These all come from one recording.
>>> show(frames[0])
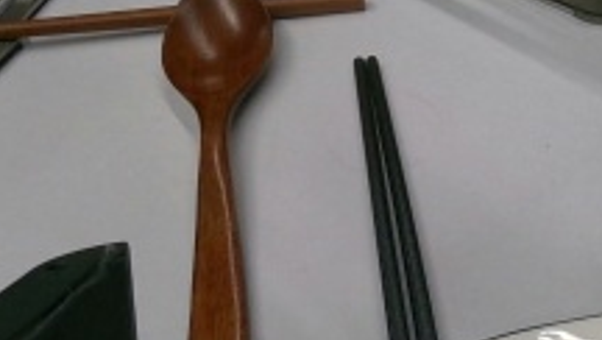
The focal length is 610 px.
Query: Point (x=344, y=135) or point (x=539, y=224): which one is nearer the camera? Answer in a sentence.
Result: Point (x=539, y=224) is closer.
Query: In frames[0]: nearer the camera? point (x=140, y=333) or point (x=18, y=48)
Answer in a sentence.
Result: Point (x=140, y=333) is closest.
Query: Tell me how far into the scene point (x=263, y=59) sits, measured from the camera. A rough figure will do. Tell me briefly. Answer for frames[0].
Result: Maybe 9 in.
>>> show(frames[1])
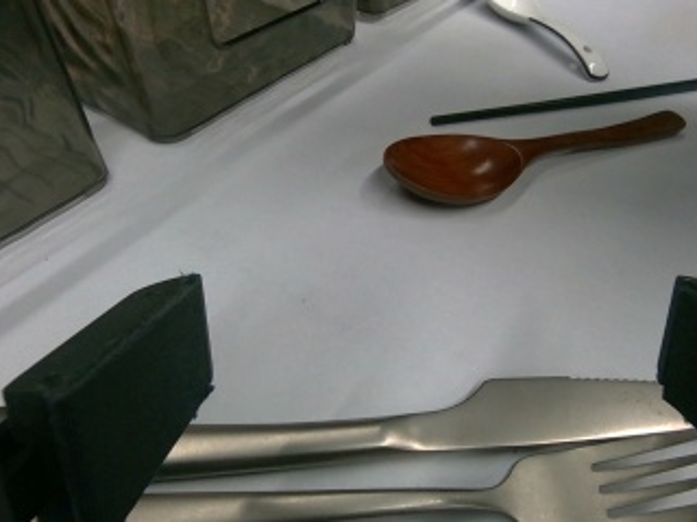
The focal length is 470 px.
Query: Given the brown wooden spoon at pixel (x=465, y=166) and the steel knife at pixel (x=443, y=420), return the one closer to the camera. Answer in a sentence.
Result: The steel knife is closest.
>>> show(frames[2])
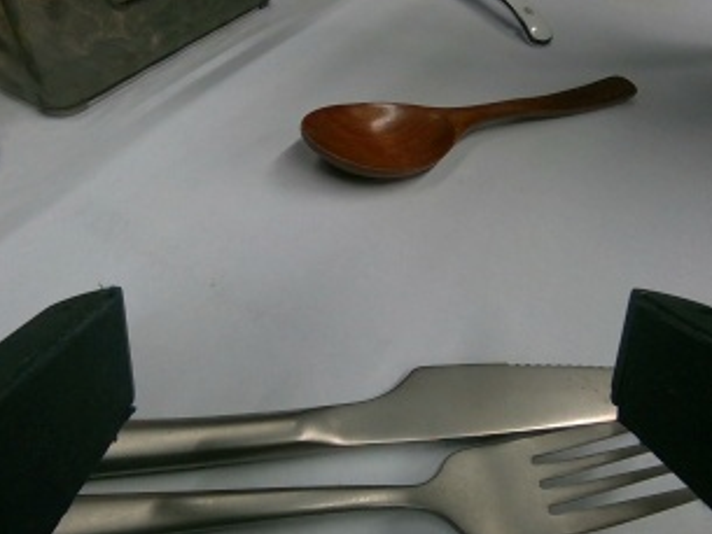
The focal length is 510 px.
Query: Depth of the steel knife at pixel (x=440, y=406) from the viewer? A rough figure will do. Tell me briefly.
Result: Roughly 5 in from the viewpoint.
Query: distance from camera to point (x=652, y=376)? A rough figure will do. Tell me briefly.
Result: 3 in.
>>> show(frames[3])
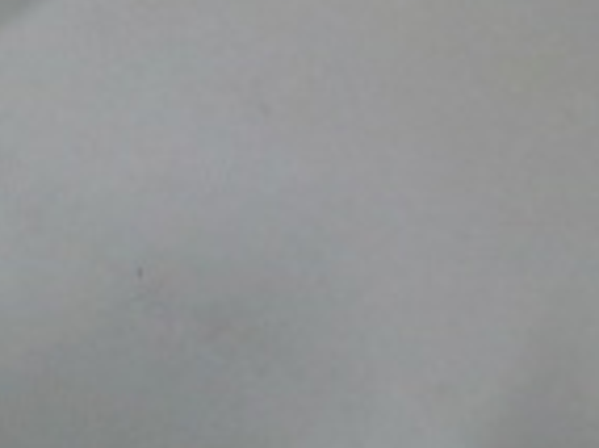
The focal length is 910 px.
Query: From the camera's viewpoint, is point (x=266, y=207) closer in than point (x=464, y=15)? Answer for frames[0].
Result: Yep.
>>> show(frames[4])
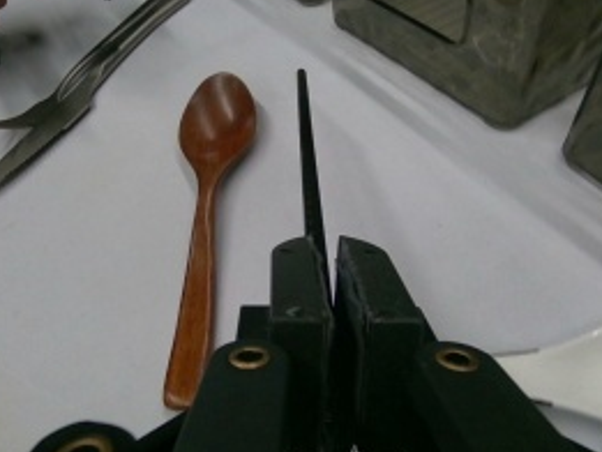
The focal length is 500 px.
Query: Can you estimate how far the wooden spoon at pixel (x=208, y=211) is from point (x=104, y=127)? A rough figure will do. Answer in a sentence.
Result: It's about 4 in.
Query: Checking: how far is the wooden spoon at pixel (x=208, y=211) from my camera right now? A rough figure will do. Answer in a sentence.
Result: The camera is 9 in from the wooden spoon at pixel (x=208, y=211).
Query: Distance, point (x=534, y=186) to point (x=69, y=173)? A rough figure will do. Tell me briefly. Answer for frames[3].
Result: Straight line: 4 in.
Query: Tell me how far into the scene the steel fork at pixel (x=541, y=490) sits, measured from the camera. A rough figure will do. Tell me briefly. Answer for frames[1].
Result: Looks like 5 in.
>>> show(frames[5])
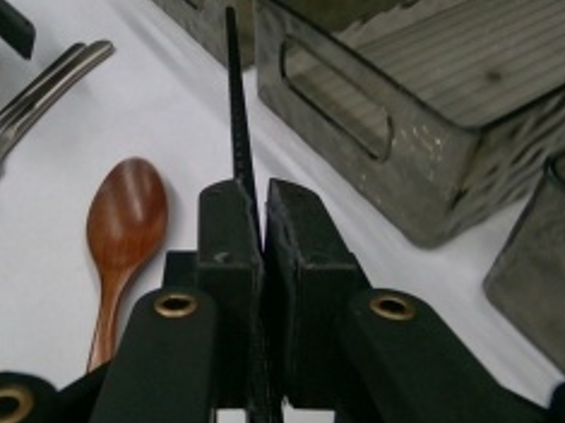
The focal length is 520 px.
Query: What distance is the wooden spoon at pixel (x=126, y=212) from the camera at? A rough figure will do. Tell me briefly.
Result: Close to 10 in.
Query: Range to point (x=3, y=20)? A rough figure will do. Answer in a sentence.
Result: That's 12 in.
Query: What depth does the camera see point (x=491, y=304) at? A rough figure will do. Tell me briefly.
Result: Roughly 9 in.
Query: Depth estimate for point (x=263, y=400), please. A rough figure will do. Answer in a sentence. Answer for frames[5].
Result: I'd estimate 3 in.
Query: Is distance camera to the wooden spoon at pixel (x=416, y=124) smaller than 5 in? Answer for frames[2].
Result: Nope.
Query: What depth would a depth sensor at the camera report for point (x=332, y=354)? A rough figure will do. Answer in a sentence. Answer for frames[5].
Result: I'd estimate 3 in.
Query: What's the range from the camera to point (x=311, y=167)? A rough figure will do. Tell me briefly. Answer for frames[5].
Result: 12 in from the camera.
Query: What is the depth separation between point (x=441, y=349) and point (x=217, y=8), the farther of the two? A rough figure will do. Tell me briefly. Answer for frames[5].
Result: Close to 10 in.
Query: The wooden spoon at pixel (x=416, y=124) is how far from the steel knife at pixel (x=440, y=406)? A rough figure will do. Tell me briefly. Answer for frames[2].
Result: About 4 in apart.
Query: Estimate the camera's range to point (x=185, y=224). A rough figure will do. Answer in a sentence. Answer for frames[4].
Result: I'd estimate 9 in.
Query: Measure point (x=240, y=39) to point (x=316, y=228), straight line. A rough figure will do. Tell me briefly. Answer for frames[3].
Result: Just about 2 in.
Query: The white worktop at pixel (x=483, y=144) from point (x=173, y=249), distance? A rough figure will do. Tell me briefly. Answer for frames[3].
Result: Roughly 3 in.
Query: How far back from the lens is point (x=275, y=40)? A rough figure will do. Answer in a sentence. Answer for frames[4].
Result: It's roughly 13 in from the lens.
